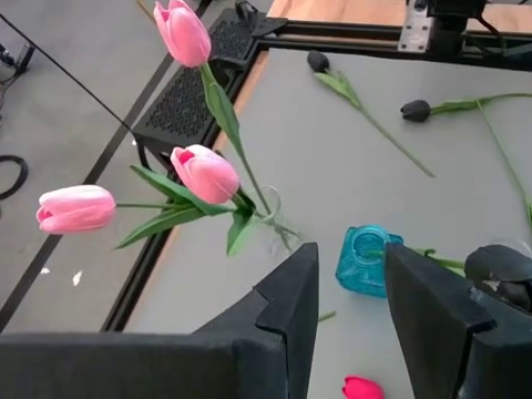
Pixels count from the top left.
to point at the blue vase at (358, 272) how must the gripper move in left right and up down
Give it in mm.
Right by 31 millimetres, then down by 144 millimetres

distance left right from fingers to the pink tulip at (78, 206) in mm?
Left by 171 millimetres

remaining end effector advance to the blue vase at (358, 272) in mm?
238 millimetres

